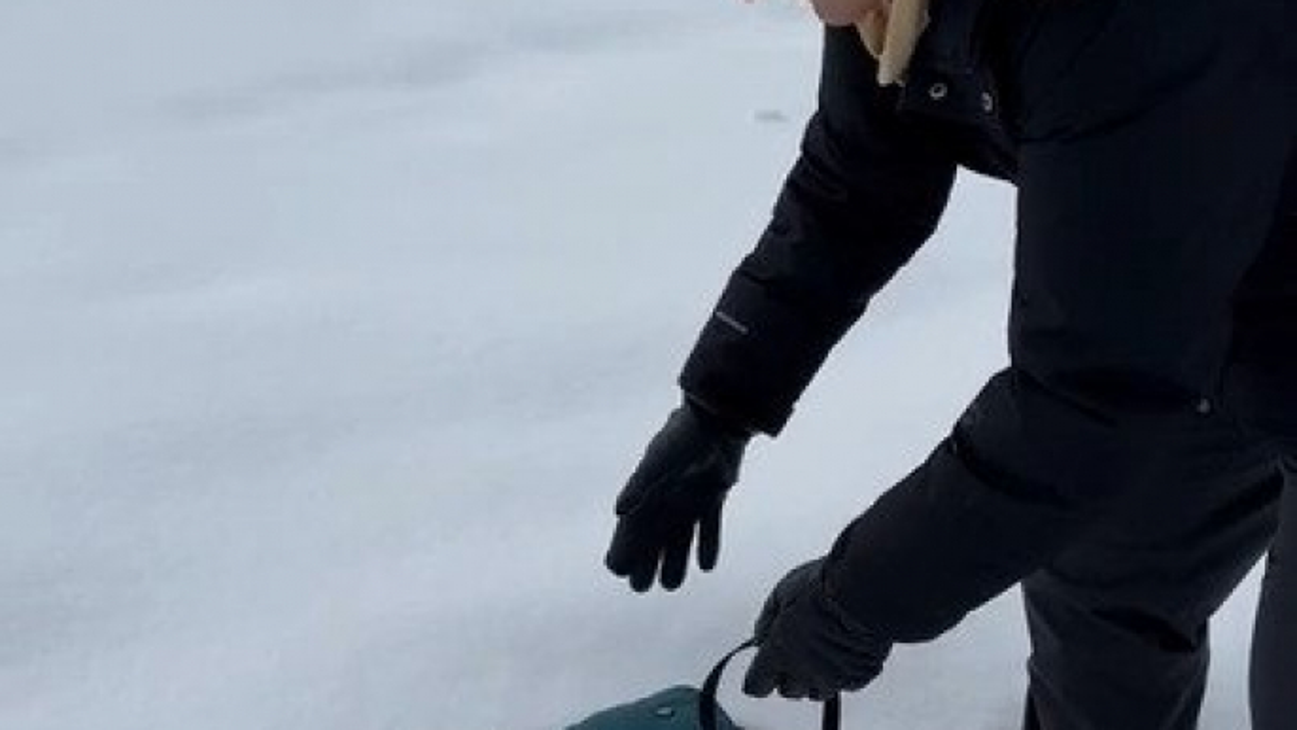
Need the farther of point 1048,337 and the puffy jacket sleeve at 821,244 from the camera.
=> The puffy jacket sleeve at 821,244 is deeper.
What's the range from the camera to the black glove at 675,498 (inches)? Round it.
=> Around 112 in.
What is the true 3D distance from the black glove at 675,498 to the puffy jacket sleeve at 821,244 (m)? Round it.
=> My estimate is 0.33 m.
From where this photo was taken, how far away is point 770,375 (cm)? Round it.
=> Point 770,375 sits about 276 cm away.
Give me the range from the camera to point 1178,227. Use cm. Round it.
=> 224 cm from the camera.
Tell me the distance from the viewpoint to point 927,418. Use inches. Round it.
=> It's roughly 144 in from the lens.
